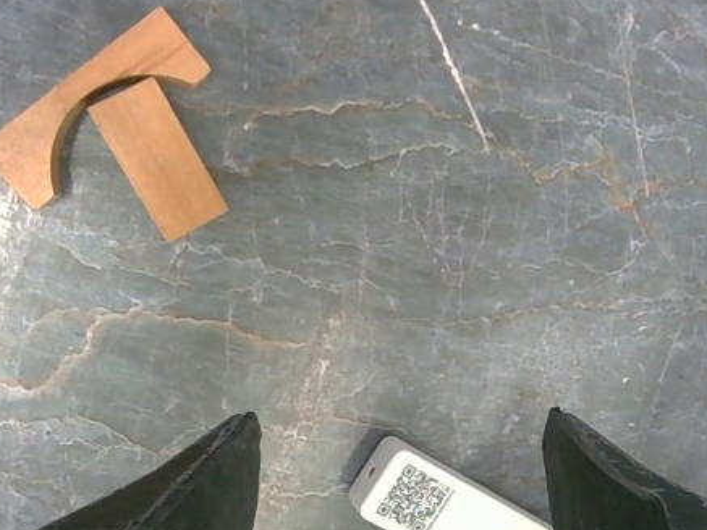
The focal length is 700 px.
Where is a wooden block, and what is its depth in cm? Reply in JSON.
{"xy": [136, 120], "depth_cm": 22.9}
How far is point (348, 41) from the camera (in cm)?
27.2
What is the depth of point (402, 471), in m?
0.298
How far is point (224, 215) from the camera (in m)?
0.270
